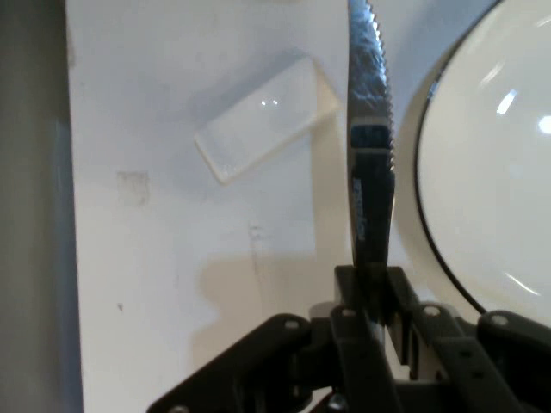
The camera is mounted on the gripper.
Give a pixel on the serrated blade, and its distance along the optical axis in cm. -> (x=368, y=129), 16.2 cm
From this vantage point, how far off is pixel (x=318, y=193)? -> 27.6 cm
